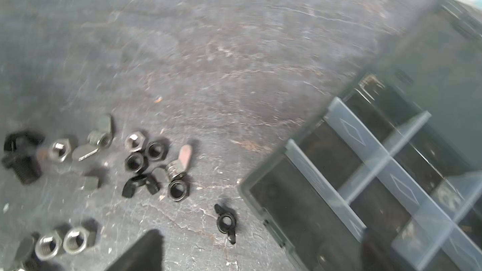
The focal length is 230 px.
From the jaws, the black nut seen at (136,163) is off to the left as seen in the photo.
In image coordinates, the gripper lies on the following side of the silver nut seen at (80,238): right.
The black nut seen at (136,163) is the target; the vertical direction the silver nut seen at (80,238) needs to travel in the image is up.
